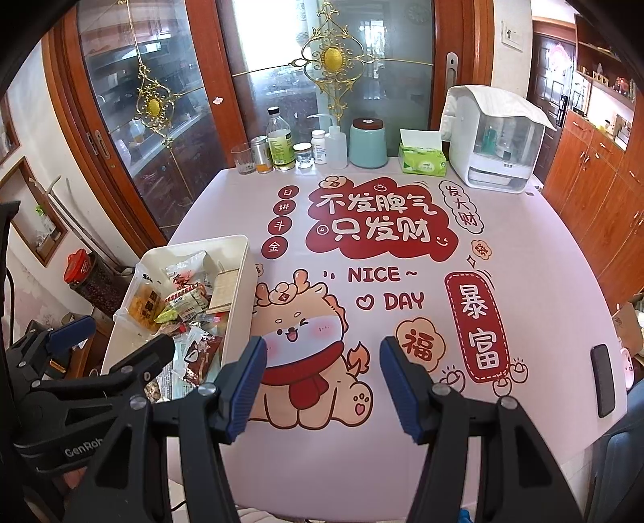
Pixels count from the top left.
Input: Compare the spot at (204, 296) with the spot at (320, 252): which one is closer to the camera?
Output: spot at (204, 296)
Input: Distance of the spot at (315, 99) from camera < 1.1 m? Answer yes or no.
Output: yes
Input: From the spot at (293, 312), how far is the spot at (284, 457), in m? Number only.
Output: 0.229
